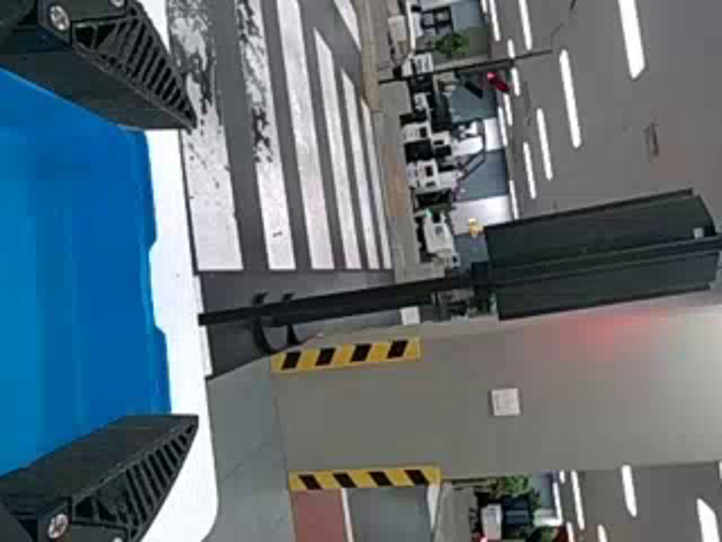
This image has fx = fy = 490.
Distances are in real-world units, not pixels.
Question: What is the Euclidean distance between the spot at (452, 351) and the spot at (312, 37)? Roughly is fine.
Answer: That's roughly 332 centimeters.

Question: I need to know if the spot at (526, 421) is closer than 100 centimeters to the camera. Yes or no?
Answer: no

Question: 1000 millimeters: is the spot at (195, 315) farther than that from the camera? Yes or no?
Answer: no

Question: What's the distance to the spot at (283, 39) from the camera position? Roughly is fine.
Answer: Around 358 centimeters.

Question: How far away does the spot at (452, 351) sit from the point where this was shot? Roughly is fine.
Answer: Approximately 238 centimeters.

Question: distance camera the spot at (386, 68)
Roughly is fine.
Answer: Looks like 724 centimeters.

